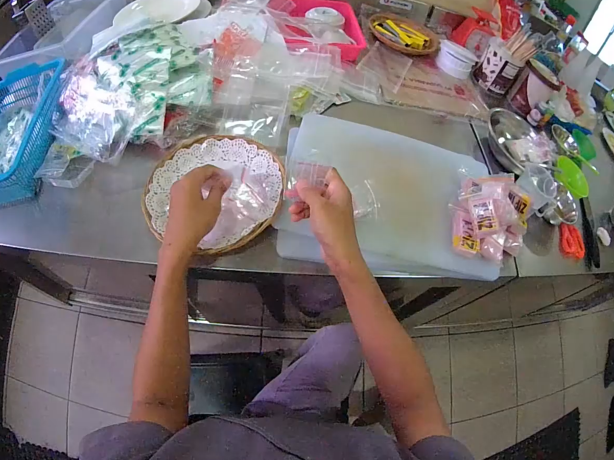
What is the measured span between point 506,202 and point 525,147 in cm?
27.8

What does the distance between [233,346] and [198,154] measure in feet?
2.730

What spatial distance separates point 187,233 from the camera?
0.343 metres

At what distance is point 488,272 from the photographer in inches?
16.90

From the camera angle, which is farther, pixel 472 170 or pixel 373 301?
pixel 472 170

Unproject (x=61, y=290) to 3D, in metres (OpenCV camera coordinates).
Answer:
(-0.955, 0.246, 0.977)

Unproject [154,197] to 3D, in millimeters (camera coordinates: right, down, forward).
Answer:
(-219, -46, 427)

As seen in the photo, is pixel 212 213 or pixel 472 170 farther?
pixel 472 170

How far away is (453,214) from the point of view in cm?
45.3

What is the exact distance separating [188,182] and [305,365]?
422mm

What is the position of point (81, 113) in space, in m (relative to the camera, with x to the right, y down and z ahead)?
(-0.396, -0.207, 0.440)

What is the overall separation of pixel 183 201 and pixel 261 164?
6.19 inches

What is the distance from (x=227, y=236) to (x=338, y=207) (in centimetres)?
15.4

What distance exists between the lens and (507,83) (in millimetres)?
679

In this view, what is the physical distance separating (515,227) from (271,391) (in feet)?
1.684

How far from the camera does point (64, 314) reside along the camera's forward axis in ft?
3.557

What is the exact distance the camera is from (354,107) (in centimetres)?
58.8

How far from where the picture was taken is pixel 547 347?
4.086 ft

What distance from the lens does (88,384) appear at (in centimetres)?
98.8

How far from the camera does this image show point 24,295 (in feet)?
3.553
